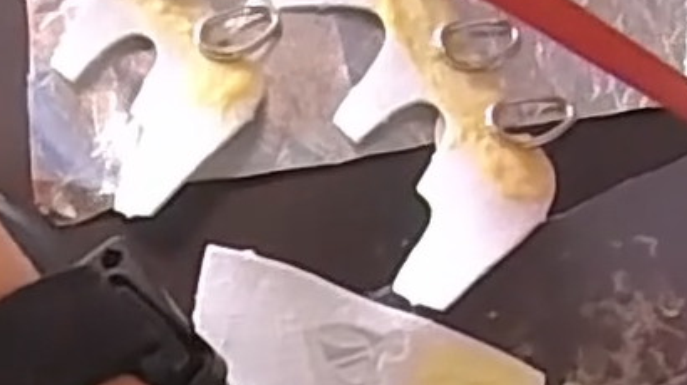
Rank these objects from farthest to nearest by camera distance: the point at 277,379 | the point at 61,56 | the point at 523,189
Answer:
the point at 61,56 > the point at 523,189 > the point at 277,379

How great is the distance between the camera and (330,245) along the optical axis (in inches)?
12.95

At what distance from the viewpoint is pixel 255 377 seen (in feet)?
0.966

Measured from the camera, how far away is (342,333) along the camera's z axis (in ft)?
0.980

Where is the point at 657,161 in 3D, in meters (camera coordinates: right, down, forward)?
(0.093, -0.009, 0.335)

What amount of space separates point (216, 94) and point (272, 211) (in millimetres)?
39

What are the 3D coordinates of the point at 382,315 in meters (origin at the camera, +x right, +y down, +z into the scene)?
(0.010, 0.032, 0.303)

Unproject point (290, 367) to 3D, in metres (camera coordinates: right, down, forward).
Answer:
(-0.014, 0.045, 0.295)

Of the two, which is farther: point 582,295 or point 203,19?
point 203,19

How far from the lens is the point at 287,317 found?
300mm

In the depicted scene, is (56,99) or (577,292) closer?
(577,292)

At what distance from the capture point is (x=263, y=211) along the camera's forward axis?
0.334 m

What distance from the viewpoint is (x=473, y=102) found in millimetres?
341

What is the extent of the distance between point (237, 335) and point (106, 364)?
0.092 metres

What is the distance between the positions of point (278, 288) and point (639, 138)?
120 millimetres

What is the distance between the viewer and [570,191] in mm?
329

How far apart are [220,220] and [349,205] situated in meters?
0.038

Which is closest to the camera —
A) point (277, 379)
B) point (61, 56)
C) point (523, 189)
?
point (277, 379)

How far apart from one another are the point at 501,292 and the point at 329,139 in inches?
2.83

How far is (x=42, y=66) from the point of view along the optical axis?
35.5 centimetres

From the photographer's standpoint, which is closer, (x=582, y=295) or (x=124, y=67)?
(x=582, y=295)

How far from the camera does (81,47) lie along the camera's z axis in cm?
35.7

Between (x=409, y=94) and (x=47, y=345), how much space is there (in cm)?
16.7
